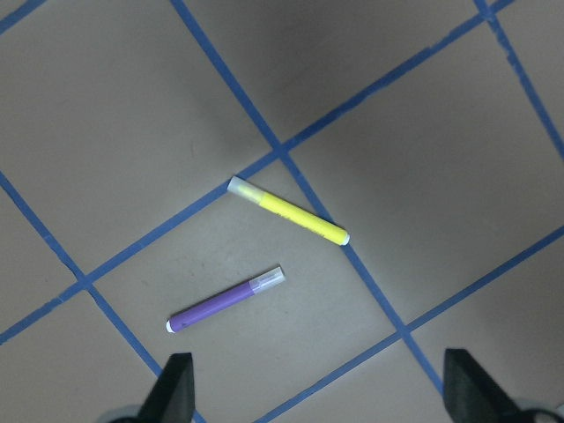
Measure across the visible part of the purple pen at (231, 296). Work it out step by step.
Actual span ≈ 13.4 cm
Edges: (165, 327), (283, 272)
Apparent span = √((283 − 165)² + (327 − 272)²) = 130 px
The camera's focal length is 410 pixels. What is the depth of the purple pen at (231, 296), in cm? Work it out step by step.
Depth = focal length × actual span / apparent span = 410 × 13.4 / 130 = 42.3 cm
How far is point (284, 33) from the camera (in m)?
0.39
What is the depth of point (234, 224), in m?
0.42
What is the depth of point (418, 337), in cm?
44.8
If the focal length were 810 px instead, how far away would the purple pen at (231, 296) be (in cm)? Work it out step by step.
Depth = focal length × actual span / apparent span = 810 × 13.4 / 130 = 83.5 cm
